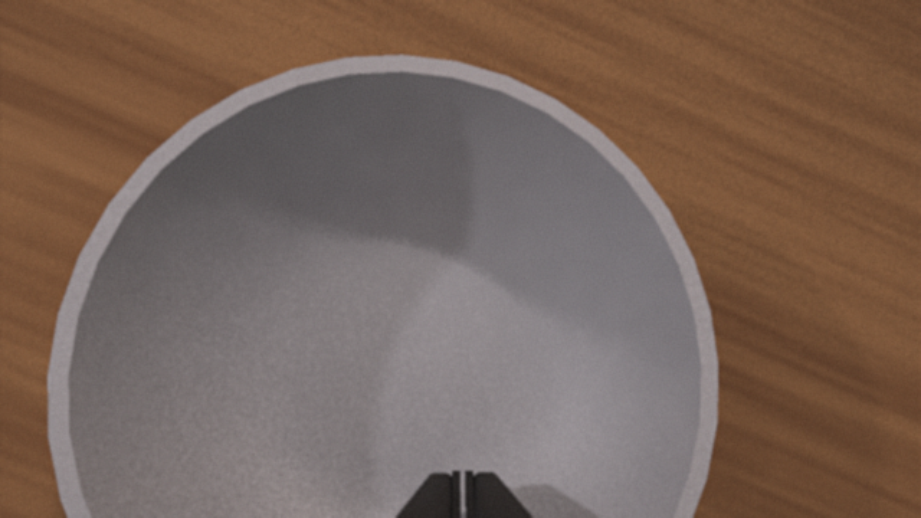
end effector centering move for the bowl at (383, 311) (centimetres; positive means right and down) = [-1.6, -2.7]
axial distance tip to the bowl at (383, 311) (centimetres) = 2.0
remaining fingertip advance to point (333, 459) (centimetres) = 0.9
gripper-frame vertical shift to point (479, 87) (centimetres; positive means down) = -7.2
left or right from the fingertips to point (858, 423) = right
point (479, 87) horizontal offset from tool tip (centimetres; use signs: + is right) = 0.3
